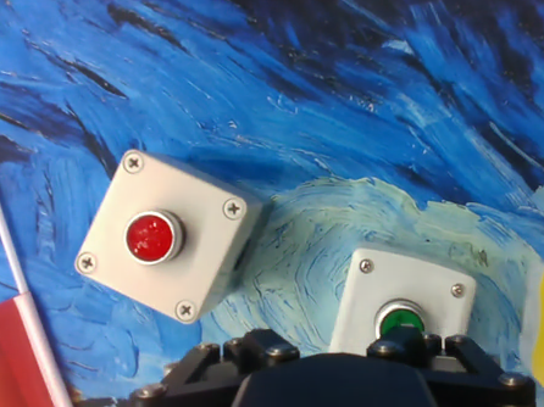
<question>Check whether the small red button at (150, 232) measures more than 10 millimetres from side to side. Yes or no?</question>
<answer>yes</answer>
